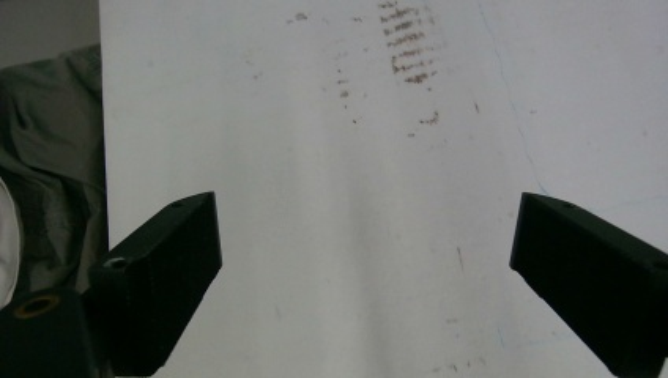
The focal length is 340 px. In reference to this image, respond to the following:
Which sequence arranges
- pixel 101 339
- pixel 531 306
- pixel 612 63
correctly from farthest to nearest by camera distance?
pixel 612 63 → pixel 531 306 → pixel 101 339

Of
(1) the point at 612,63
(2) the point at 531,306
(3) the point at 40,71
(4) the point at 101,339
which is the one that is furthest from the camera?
(3) the point at 40,71

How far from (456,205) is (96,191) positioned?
373 mm

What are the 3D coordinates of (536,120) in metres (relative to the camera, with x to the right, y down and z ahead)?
(0.143, -0.048, 0.239)

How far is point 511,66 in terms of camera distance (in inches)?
9.77

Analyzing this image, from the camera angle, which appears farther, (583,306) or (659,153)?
(659,153)

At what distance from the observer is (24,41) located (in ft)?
3.474

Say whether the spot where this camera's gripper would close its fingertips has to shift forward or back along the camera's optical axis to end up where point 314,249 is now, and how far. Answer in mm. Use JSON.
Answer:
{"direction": "forward", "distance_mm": 119}

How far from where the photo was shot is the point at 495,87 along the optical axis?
9.67 inches

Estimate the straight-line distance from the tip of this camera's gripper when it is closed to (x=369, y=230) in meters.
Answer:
0.122

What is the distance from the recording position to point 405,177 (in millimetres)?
237

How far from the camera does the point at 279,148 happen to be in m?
0.247

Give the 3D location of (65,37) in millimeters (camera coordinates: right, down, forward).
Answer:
(-829, -470, 1052)

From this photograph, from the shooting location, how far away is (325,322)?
22.2cm

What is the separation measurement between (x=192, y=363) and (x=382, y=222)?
0.155 meters

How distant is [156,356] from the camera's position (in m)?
0.068

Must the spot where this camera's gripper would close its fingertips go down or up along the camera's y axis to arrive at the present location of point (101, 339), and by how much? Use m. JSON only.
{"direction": "down", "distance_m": 0.021}

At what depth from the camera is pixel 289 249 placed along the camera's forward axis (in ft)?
0.763

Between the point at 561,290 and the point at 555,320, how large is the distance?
0.546ft

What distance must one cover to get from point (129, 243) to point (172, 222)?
0.034 feet

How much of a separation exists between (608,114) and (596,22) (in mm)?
72

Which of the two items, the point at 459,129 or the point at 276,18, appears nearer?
the point at 459,129

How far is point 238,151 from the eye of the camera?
0.249 metres

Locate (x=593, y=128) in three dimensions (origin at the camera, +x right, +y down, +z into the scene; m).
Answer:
(0.180, -0.042, 0.236)

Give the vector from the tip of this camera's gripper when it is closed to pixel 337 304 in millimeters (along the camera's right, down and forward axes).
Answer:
(-6, 69, 111)

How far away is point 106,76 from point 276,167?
0.160 metres
